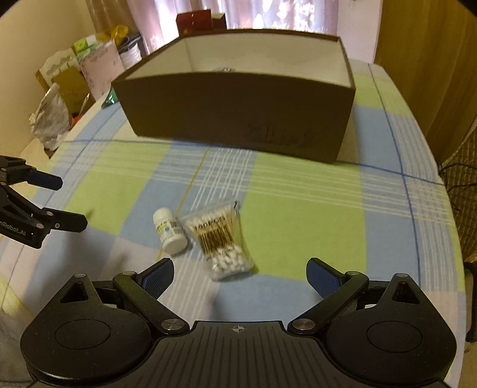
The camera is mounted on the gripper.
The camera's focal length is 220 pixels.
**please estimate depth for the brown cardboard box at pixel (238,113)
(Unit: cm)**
The brown cardboard box at pixel (238,113) lies at roughly 26.2cm from the camera.

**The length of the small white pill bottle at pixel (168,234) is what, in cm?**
The span of the small white pill bottle at pixel (168,234) along its longest direction is 5.4cm.

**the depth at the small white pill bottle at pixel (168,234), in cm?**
Along the camera's viewing axis, the small white pill bottle at pixel (168,234) is 21.7cm out.

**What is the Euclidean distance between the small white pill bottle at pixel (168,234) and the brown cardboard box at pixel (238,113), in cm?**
A straight line from the small white pill bottle at pixel (168,234) to the brown cardboard box at pixel (238,113) would be 16.7cm long.

